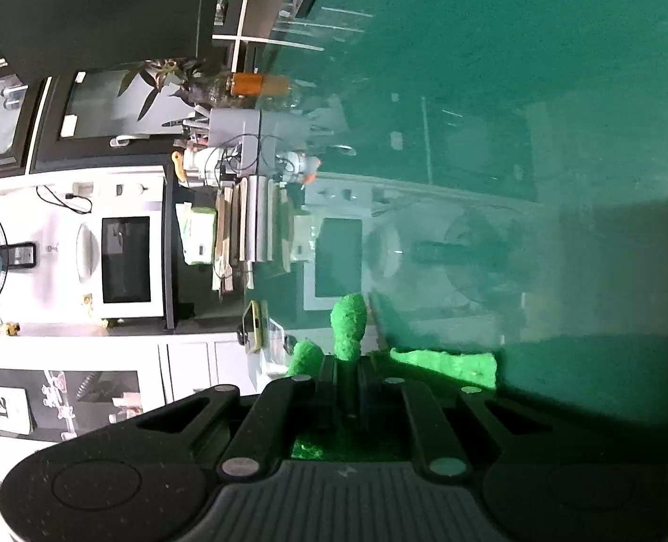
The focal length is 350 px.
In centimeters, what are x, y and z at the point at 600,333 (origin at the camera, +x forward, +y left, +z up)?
(6.9, -6.6, -1.5)

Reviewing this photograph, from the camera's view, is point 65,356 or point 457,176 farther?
point 65,356

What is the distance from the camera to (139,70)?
61.9 centimetres

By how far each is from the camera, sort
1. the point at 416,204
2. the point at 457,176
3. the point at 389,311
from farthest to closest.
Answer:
the point at 389,311, the point at 416,204, the point at 457,176

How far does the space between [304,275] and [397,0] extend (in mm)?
229

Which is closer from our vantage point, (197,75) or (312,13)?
(312,13)

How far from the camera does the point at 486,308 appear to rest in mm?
110

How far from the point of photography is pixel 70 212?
1076 millimetres

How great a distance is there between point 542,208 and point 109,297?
110.9cm

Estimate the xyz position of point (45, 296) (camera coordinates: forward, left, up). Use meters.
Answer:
(1.046, 1.138, -0.086)

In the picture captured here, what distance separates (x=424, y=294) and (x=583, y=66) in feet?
0.350

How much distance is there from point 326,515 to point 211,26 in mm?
506

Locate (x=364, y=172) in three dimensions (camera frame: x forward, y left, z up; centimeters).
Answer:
(19.5, -1.7, 5.6)

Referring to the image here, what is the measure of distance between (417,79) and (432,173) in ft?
0.156

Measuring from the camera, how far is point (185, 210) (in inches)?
23.46

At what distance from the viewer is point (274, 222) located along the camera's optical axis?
0.439 meters

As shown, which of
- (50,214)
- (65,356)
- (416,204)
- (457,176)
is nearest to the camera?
(457,176)

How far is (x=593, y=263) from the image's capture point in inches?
2.81

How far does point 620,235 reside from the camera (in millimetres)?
64

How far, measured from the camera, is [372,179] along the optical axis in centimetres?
18.7

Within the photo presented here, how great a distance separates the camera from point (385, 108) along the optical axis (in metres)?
0.170

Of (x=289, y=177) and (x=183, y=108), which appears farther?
(x=183, y=108)

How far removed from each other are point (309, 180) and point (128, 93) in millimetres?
1294
